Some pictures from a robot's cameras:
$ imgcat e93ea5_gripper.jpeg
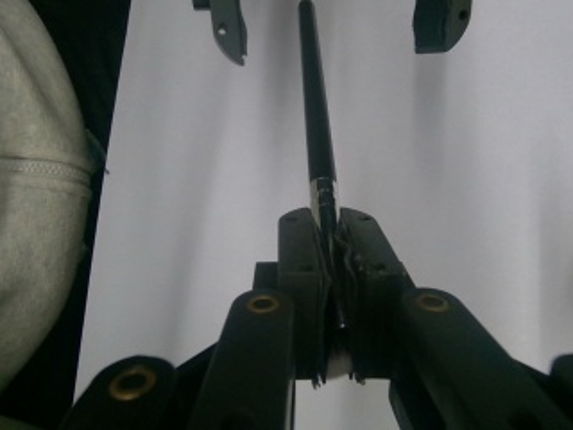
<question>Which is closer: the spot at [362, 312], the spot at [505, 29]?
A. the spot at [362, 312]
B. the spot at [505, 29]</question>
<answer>A.</answer>
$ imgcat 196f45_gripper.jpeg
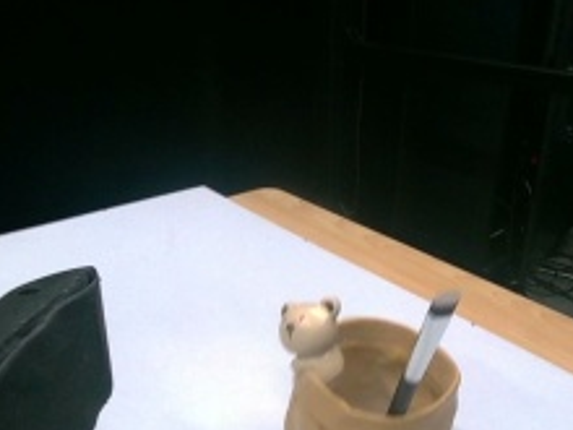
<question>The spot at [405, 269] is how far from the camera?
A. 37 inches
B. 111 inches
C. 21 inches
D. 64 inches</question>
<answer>C.</answer>
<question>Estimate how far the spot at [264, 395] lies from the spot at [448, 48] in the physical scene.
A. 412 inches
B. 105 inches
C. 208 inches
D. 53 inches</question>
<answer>D.</answer>
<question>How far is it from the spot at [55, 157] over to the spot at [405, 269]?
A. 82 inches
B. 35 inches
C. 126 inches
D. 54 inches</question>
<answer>B.</answer>
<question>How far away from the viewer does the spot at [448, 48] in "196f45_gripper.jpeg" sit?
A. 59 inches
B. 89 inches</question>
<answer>A.</answer>
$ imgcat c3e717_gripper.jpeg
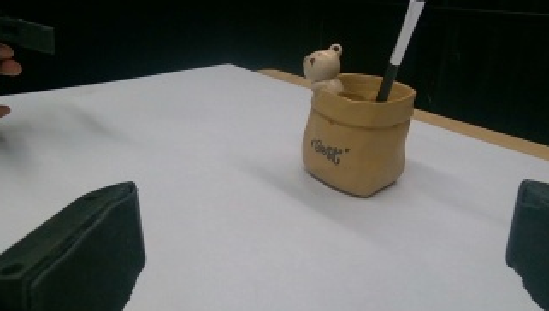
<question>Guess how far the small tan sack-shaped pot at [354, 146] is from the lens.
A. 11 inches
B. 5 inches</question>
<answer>A.</answer>
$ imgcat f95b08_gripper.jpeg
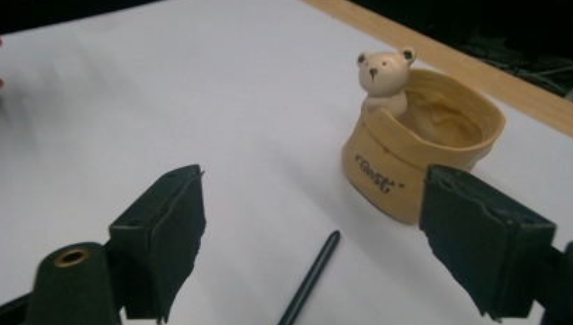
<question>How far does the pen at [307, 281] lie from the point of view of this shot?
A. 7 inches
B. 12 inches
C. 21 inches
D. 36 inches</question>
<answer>A.</answer>
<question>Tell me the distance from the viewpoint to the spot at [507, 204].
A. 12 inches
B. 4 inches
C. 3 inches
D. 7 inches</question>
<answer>C.</answer>
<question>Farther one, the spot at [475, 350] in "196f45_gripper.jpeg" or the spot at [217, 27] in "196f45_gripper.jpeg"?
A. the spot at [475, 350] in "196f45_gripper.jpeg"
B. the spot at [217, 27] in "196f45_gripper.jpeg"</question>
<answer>B.</answer>
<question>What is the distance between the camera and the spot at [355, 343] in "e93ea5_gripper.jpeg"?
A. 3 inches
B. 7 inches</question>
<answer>A.</answer>
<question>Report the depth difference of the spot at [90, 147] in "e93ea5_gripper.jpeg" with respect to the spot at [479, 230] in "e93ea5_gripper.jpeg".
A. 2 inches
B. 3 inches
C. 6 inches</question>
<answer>B.</answer>
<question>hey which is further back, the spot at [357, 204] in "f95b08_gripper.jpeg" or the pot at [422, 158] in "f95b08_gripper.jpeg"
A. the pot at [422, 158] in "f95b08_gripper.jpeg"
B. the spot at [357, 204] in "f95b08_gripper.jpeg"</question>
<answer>B.</answer>
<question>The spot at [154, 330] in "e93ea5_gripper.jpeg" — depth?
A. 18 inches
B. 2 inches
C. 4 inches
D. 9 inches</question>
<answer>D.</answer>
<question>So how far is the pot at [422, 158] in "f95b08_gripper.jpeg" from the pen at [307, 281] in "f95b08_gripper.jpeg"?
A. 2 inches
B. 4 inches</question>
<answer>B.</answer>
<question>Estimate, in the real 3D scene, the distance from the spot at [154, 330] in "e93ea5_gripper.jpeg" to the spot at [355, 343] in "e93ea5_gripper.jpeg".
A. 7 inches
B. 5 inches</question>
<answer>A.</answer>
